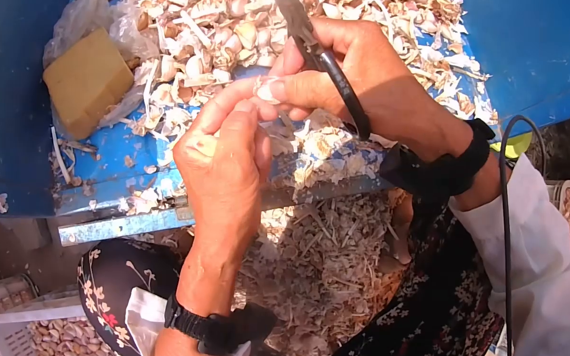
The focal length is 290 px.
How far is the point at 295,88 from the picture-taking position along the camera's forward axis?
19.2 centimetres

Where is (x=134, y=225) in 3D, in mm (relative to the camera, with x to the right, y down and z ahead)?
(-148, 47, 259)

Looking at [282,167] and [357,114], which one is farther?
[282,167]

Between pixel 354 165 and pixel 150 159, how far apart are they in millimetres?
209

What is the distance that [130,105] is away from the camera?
0.856 feet

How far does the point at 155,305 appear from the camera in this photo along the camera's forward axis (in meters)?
0.228

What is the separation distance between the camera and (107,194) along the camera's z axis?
0.851 ft

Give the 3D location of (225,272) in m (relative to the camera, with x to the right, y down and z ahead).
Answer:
(-0.044, 0.071, 0.211)

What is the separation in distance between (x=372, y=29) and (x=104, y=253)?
0.294 meters

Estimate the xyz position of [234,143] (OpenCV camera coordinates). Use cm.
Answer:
(-3.3, -2.2, 19.0)

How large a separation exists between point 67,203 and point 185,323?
185mm

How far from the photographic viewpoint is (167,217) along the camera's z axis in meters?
0.266

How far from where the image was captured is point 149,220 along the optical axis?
0.263 metres

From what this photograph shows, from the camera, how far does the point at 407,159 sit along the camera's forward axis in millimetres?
237

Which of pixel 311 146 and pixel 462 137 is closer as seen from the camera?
pixel 462 137

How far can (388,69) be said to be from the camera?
175 mm

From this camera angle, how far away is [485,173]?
0.179 m

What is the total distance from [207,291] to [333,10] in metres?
0.315

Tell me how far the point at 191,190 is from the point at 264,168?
5.7 cm

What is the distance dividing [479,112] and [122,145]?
17.52 inches
